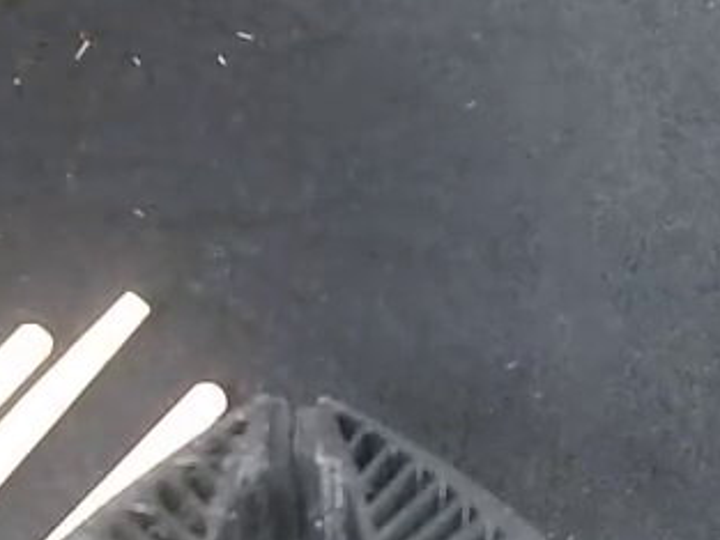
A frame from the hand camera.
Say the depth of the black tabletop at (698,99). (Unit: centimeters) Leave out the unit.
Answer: 18.4
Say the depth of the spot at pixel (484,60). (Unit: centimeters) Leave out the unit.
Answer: 18.1
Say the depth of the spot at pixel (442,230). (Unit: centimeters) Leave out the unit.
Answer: 17.0
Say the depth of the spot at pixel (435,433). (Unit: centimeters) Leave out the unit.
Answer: 16.0
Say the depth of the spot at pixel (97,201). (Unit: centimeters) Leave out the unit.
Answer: 16.4
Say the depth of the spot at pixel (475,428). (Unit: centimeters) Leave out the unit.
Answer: 16.1
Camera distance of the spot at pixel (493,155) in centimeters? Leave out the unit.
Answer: 17.6
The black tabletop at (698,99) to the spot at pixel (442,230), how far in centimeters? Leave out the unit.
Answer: 5.4
